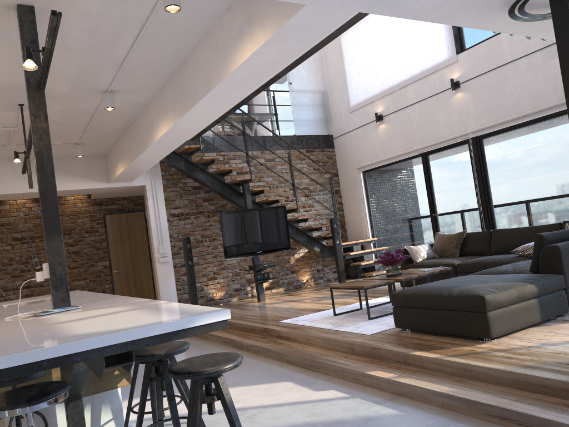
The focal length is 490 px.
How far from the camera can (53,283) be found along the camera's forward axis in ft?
10.1

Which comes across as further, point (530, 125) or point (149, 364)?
point (530, 125)

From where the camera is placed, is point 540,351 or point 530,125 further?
point 530,125

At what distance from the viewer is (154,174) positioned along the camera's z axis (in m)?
8.19

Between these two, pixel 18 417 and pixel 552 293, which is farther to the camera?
pixel 552 293

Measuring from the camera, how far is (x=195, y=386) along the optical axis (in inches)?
87.7

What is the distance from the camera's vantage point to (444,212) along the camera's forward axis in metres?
7.93

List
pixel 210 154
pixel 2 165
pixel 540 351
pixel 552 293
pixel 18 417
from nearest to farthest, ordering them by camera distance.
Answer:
pixel 18 417 < pixel 540 351 < pixel 552 293 < pixel 2 165 < pixel 210 154

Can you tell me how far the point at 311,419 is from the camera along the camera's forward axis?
3.09 meters

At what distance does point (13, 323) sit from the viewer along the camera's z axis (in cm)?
253

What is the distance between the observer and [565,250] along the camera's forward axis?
407 centimetres

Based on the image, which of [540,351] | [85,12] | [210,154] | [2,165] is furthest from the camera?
[210,154]

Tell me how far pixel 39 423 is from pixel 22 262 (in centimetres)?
632

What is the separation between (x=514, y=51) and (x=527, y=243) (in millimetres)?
2569

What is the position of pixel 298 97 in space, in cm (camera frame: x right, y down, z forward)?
(27, -245, 973)

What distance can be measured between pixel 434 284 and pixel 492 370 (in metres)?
1.32

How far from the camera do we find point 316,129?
9.87 meters

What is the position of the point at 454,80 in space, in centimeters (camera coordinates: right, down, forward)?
(256, -211, 742)

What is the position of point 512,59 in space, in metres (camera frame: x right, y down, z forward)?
(3.04, -2.16, 6.57)

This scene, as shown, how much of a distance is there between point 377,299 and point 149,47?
162 inches

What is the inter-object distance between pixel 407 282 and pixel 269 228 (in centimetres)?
240

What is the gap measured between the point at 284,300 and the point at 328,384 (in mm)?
4002

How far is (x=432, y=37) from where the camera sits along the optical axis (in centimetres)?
768
